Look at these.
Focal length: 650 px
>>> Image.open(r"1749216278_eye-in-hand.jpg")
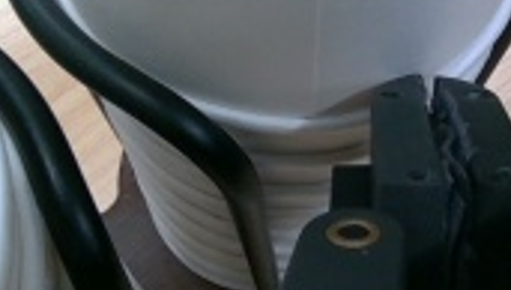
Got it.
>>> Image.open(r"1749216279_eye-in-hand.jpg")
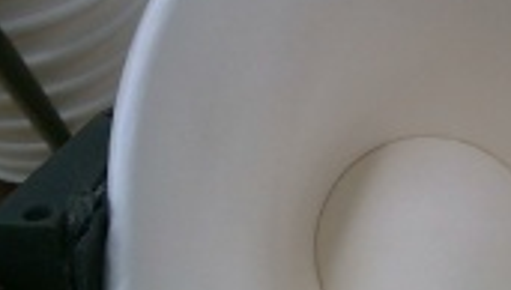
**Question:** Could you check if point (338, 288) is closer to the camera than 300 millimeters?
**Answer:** Yes

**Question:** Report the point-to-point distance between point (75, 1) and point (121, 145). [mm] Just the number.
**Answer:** 83

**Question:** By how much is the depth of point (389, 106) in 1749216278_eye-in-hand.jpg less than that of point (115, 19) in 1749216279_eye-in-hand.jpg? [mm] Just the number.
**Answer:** 76

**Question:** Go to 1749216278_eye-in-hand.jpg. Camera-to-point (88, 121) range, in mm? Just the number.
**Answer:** 248

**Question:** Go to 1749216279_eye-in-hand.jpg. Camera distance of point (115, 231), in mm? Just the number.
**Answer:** 74

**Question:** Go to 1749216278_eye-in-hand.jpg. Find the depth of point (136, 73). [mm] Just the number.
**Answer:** 102

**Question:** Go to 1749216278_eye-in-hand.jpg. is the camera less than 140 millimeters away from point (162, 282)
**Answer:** No

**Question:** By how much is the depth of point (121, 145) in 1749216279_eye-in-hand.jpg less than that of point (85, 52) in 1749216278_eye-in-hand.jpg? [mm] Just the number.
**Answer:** 29

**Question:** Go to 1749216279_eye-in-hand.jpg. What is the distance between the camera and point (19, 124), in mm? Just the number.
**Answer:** 182

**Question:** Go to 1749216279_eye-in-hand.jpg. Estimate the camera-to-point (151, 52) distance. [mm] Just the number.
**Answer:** 75

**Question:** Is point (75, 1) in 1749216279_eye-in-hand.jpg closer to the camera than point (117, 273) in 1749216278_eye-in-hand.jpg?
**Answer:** No

